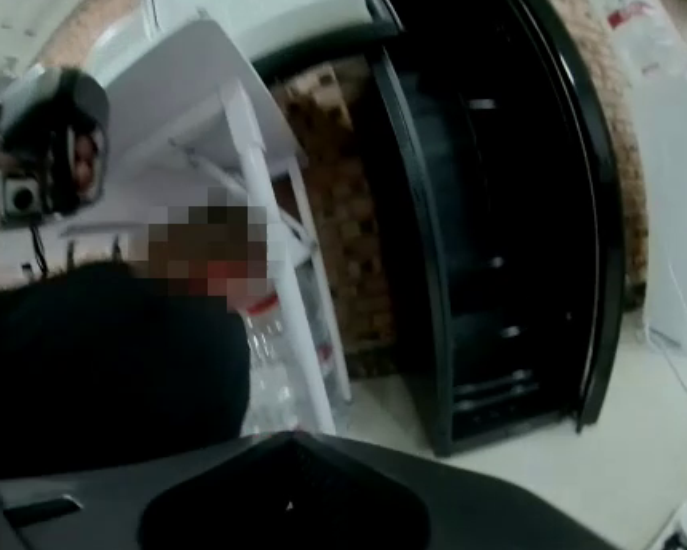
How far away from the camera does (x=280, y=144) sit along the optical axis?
1.766ft

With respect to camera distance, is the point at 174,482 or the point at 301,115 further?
the point at 301,115

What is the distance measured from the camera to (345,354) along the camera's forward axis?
0.93 metres

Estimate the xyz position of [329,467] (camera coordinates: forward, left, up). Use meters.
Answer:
(0.068, 0.002, -0.066)

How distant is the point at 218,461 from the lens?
56mm

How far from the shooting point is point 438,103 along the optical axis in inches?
27.53

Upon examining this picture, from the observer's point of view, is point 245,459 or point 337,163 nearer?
point 245,459

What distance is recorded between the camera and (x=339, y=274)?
87.6 cm

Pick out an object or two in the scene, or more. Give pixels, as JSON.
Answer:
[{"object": "door rack", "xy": [545, 205]}]

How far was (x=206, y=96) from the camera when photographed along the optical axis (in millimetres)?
258

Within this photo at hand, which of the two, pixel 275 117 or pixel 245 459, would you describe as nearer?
pixel 245 459

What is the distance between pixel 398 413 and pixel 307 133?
3.219ft

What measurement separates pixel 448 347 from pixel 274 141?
564 mm

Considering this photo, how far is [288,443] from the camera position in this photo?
8.7 centimetres

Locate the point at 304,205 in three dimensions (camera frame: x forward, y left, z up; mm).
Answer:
(667, 106, 197)

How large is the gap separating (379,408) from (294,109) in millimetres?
1072

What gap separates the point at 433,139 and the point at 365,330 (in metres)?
0.69

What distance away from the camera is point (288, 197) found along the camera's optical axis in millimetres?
741
